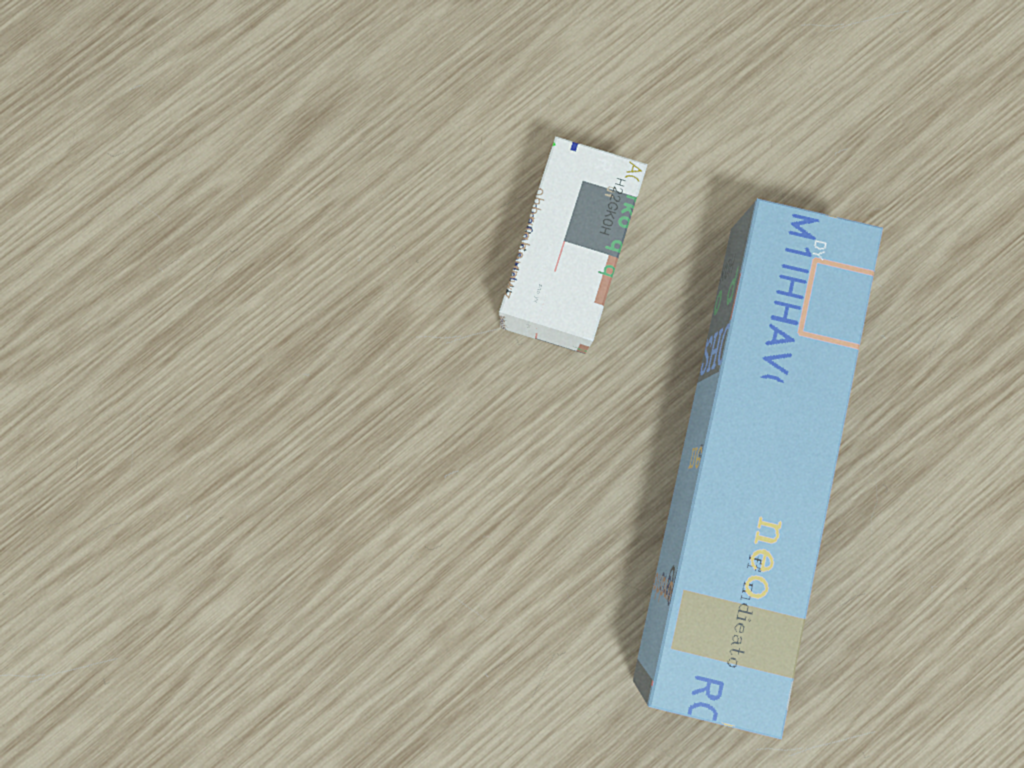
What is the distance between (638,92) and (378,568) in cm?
21.0

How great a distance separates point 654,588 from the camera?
32.3cm

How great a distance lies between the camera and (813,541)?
0.292 meters

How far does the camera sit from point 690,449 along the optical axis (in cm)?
31.8

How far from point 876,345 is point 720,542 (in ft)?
0.353

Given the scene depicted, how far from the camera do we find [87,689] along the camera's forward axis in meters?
0.324

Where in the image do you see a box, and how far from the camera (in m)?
(571, 245), 0.307 m

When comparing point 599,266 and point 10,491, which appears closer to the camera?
point 599,266

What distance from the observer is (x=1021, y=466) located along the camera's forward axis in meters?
0.333

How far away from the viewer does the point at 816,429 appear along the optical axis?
0.296m

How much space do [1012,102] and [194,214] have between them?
32.3 cm

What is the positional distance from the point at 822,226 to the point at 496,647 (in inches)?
7.45

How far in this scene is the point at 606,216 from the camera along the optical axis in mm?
308

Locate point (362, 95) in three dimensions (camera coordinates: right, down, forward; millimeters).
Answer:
(-59, -114, 349)

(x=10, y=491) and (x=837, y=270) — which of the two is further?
(x=10, y=491)

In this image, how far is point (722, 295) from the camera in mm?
327

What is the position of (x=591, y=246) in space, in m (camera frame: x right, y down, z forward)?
(0.028, -0.048, 0.307)

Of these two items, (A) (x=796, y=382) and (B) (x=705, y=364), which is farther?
(B) (x=705, y=364)
